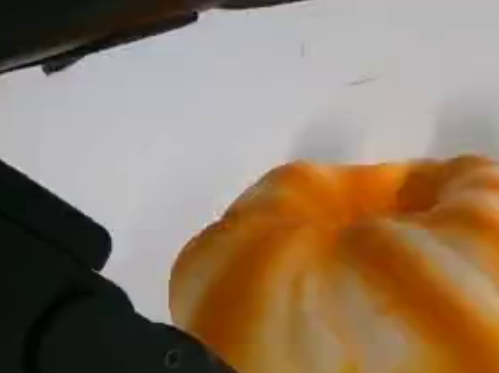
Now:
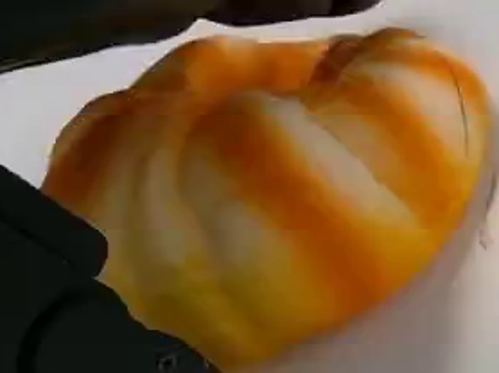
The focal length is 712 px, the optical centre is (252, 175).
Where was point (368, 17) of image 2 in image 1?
[429, 137]
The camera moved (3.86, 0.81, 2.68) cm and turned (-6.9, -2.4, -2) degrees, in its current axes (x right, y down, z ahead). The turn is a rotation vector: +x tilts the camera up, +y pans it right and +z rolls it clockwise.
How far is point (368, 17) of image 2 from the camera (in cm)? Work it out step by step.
Match in image 1: (429, 137)
Lens distortion: small
Corrected for the turn = (429, 137) rotated by (6.9, 2.4, 2) degrees = (466, 56)
Parallax in x = 466 − 368 = 98 px
Pixels from centre = 466 − 252 = 214 px
Depth = (focal length × move right − pixels from centre × move ahead) ÷ parallax = (712 × 3.86 − 214 × 2.68) ÷ 98 = (2748.32 − 573.52) ÷ 98 = 2174.8 ÷ 98 = 22.2 cm
